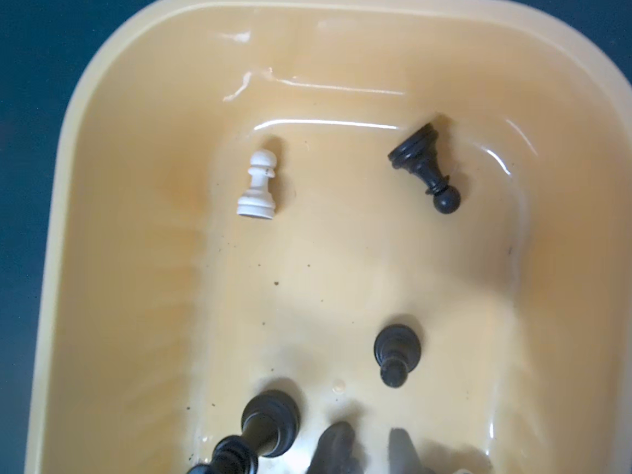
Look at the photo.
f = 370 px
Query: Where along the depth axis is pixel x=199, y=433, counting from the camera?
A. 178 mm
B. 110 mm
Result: A.
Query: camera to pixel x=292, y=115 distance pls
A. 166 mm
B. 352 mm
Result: A.
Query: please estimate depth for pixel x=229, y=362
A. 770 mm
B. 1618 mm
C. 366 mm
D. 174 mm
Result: D.
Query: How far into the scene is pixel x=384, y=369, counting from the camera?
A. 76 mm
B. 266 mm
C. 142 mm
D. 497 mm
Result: C.
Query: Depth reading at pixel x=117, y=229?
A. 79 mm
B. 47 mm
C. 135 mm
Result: C.
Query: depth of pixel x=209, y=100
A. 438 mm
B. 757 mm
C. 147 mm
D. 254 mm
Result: C.
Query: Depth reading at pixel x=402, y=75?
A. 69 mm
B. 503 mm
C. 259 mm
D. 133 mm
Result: D.
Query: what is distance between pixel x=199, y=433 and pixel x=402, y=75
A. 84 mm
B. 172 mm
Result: B.
